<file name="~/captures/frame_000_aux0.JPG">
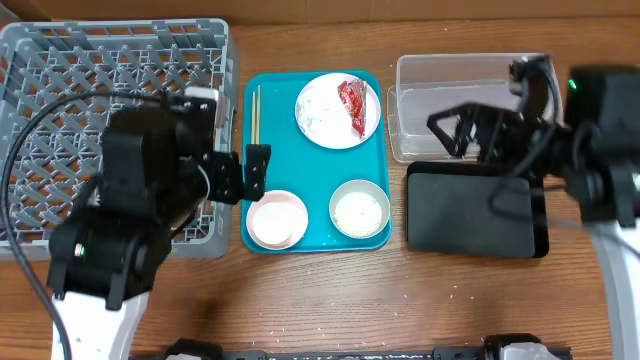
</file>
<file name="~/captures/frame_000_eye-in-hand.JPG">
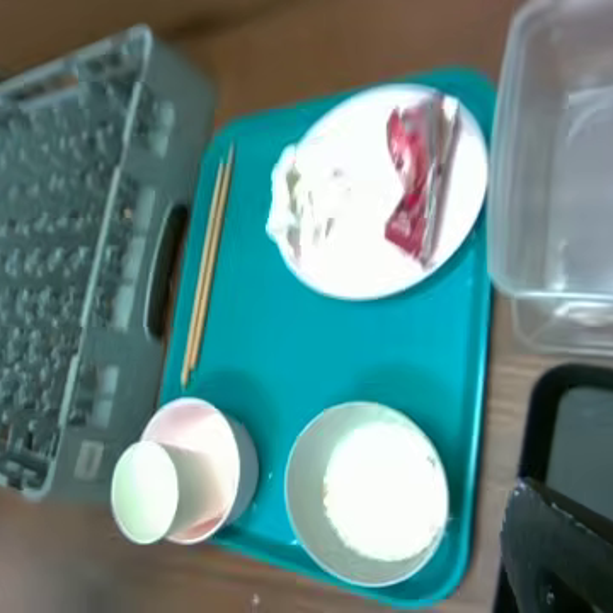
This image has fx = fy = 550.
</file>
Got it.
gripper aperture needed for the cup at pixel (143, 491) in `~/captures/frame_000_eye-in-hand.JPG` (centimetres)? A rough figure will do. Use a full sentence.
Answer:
A gripper closing on the cup at pixel (143, 491) in `~/captures/frame_000_eye-in-hand.JPG` needs an opening of about 9 centimeters.
